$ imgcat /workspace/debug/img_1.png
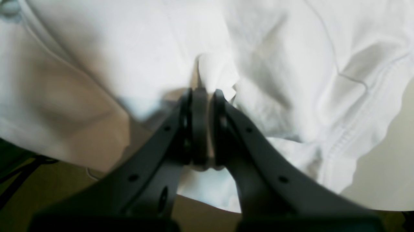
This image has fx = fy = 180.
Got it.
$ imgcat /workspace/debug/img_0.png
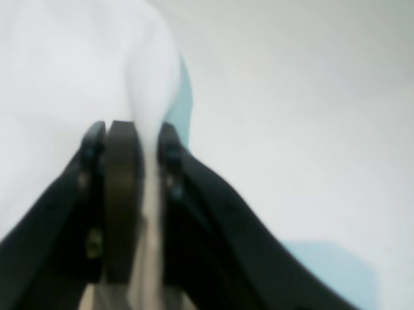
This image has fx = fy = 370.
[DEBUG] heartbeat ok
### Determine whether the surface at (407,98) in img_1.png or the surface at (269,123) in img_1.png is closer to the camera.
the surface at (269,123) in img_1.png

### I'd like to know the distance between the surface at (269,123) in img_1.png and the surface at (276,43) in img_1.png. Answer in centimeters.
5.5 centimetres

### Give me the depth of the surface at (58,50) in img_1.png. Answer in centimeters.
10.2 centimetres

